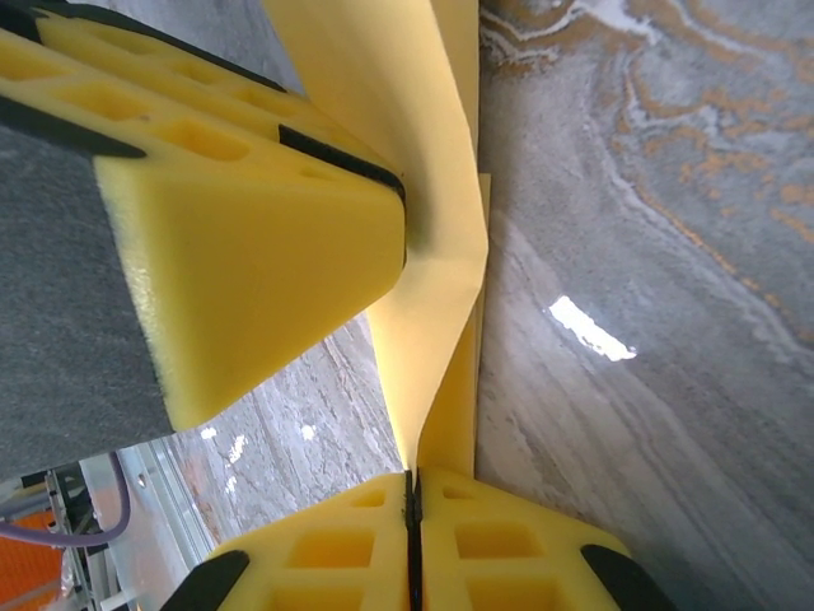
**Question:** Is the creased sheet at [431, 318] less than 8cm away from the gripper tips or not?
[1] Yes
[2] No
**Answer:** [1]

